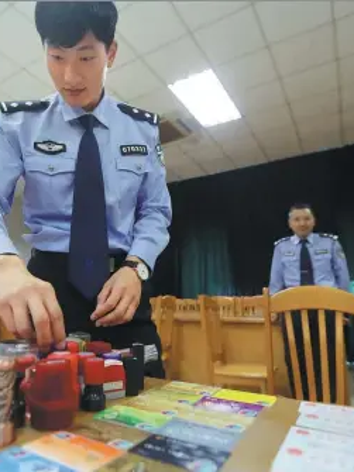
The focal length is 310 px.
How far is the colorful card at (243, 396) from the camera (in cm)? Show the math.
Edge pixels: (213, 392), (275, 401)
Actual size ≈ 9.6 cm
Size in pixels = √((275 − 213)² + (401 − 392)²) = 63 px
Distance from the camera = focal length × actual size ÷ size in pixels = 310 × 9.6 ÷ 63 = 47.2 cm
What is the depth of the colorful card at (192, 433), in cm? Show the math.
Edge pixels: (162, 425), (236, 442)
Actual size ≈ 8.2 cm
Size in pixels = √((236 − 162)² + (442 − 425)²) = 76 px
Distance from the camera = focal length × actual size ÷ size in pixels = 310 × 8.2 ÷ 76 = 33.4 cm
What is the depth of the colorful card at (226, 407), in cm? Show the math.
Edge pixels: (197, 401), (260, 411)
Actual size ≈ 9.0 cm
Size in pixels = √((260 − 197)² + (411 − 401)²) = 64 px
Distance from the camera = focal length × actual size ÷ size in pixels = 310 × 9.0 ÷ 64 = 43.6 cm
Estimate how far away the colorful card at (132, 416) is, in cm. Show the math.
Edge pixels: (95, 415), (170, 418)
Actual size ≈ 9.4 cm
Size in pixels = √((170 − 95)² + (418 − 415)²) = 75 px
Distance from the camera = focal length × actual size ÷ size in pixels = 310 × 9.4 ÷ 75 = 38.9 cm
